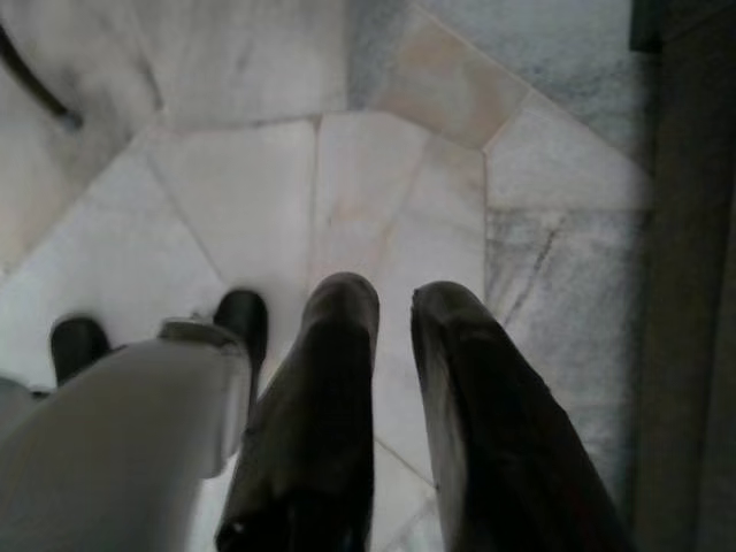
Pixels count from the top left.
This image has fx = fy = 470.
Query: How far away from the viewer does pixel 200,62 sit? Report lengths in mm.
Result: 585 millimetres.
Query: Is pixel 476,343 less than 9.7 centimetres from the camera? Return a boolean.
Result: True
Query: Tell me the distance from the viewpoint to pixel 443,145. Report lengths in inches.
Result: 24.7 inches.
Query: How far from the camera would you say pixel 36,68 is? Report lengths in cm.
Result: 57.2 centimetres.
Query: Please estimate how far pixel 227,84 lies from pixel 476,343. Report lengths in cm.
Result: 60.7 centimetres.
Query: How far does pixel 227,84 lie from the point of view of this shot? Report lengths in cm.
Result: 58.9 centimetres.
